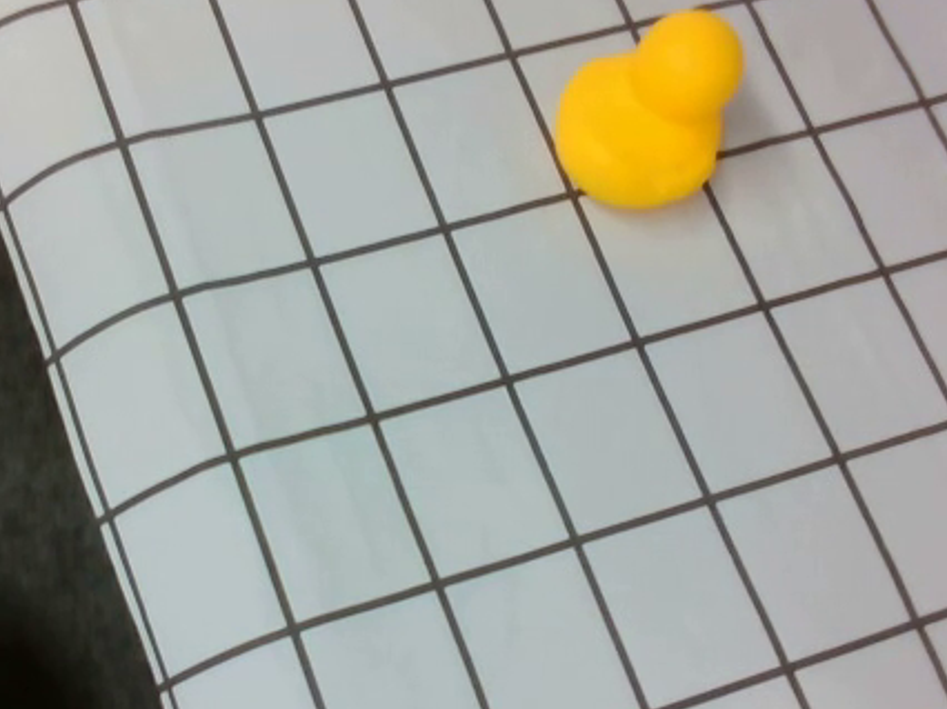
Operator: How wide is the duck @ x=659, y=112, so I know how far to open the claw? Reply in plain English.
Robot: Close to 4.4 cm.
